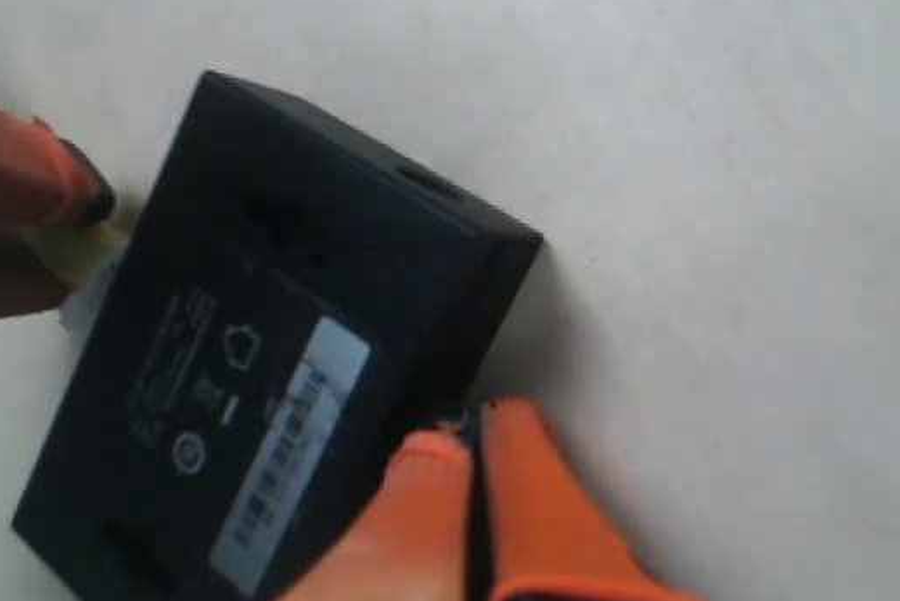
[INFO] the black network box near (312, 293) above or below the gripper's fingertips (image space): Above.
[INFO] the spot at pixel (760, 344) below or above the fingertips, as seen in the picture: Above.
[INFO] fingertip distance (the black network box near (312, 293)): 3.4 cm.
